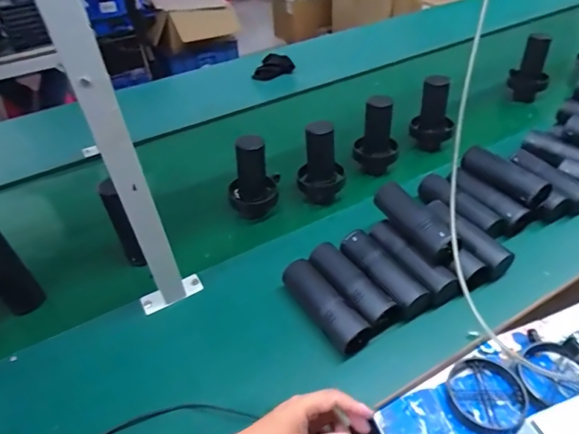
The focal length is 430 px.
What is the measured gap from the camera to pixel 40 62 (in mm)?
1594

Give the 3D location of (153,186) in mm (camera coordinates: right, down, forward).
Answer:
(-390, -89, 1247)

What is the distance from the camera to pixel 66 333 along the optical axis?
69.7cm

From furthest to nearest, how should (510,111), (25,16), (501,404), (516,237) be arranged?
(25,16) > (510,111) > (516,237) > (501,404)

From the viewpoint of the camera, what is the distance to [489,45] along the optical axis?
172.9 centimetres

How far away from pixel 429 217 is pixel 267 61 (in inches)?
33.85

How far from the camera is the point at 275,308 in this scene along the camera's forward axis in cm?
72.2

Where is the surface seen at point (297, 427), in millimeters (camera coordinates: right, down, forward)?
(9, 227, 472)

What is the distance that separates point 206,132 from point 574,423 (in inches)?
39.41

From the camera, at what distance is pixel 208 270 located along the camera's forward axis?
2.559 feet

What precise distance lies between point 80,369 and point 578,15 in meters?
2.174

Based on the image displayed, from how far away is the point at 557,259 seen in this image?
2.473 ft

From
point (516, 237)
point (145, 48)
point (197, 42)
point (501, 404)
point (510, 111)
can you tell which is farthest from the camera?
point (197, 42)

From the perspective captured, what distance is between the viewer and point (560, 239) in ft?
2.591

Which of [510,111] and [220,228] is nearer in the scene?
[220,228]

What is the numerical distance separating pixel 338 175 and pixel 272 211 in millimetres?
153

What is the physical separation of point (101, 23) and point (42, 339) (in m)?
2.268

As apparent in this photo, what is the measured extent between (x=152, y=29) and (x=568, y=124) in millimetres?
2037

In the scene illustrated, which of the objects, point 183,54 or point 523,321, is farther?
point 183,54

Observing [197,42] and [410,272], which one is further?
[197,42]

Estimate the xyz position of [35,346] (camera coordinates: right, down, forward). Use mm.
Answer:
(-398, 204, 683)

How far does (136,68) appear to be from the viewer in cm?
249.7

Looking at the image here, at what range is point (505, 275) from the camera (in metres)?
0.735
